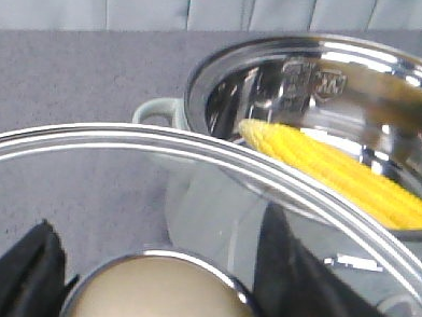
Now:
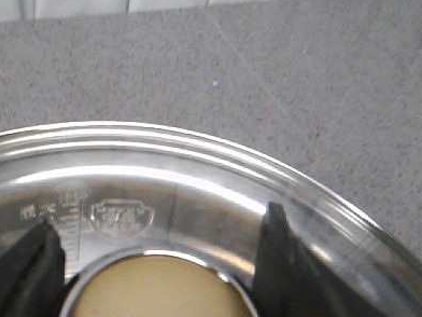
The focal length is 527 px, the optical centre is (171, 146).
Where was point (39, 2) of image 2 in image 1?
[254, 17]
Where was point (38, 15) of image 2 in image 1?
[252, 26]
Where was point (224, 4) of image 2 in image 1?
[380, 28]
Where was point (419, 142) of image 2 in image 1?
out of view
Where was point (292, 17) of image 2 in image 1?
out of view
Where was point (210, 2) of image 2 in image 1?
[370, 26]
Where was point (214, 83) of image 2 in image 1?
hidden
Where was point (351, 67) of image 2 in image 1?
out of view
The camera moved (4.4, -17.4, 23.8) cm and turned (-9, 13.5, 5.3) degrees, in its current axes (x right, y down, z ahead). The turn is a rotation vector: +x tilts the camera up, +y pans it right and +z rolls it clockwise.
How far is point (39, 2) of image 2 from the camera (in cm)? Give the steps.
Same point in image 1: (254, 17)
Lens distortion: small
Without the rotation = (254, 17) rotated by (9, -13.5, -5.3) degrees = (113, -76)
Parallax in y = -76 - 2 = -78 px
Pixels from centre = -76 - 146 = -222 px
Depth = (focal length * move down - pixels from centre * move ahead) / parallax = (527 * (-17.4) - (-222) * 23.8) / (-78) = (-9169.8 - (-5283.6)) / (-78) = -3886.2 / (-78) = 49.8 cm
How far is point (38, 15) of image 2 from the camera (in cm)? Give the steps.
Same point in image 1: (252, 26)
Lens distortion: small
Without the rotation = (252, 26) rotated by (9, -13.5, -5.3) degrees = (112, -66)
Parallax in y = -66 - 15 = -81 px
Pixels from centre = -66 - 146 = -212 px
Depth = (focal length * move down - pixels from centre * move ahead) / parallax = (527 * (-17.4) - (-212) * 23.8) / (-81) = (-9169.8 - (-5045.6)) / (-81) = -4124.2 / (-81) = 50.9 cm
